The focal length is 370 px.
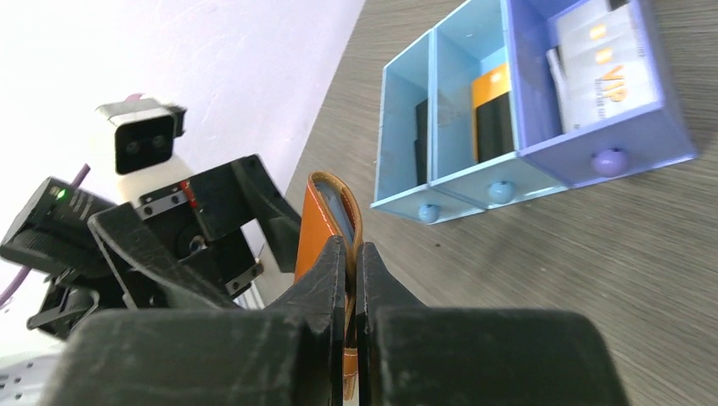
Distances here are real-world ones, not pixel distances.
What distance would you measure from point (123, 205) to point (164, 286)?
0.053 meters

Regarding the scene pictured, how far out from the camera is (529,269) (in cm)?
28.6

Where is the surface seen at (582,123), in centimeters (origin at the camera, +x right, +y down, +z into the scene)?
(15.7, -5.7, 25.8)

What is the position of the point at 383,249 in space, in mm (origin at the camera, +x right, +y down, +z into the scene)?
(27, 54, 435)

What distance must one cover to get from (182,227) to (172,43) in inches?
19.89

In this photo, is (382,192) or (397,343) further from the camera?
(382,192)

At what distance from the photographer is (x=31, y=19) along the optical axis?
1.720 ft

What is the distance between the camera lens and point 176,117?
9.80 inches

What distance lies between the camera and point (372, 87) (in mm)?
552

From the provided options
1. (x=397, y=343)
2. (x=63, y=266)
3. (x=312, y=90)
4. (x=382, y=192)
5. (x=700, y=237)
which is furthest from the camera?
(x=312, y=90)

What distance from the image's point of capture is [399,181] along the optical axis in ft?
1.222

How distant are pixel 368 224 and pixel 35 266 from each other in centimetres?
32.6

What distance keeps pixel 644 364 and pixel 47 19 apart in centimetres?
79.2

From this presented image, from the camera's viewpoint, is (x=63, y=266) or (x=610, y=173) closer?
(x=610, y=173)

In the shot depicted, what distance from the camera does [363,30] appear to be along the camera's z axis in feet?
2.066

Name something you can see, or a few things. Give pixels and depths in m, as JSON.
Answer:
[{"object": "card holder", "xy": [315, 228], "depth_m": 0.174}, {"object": "blue tray", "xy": [406, 127], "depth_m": 0.398}]

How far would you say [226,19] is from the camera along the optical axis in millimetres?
634

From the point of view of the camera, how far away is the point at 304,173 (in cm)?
66.8
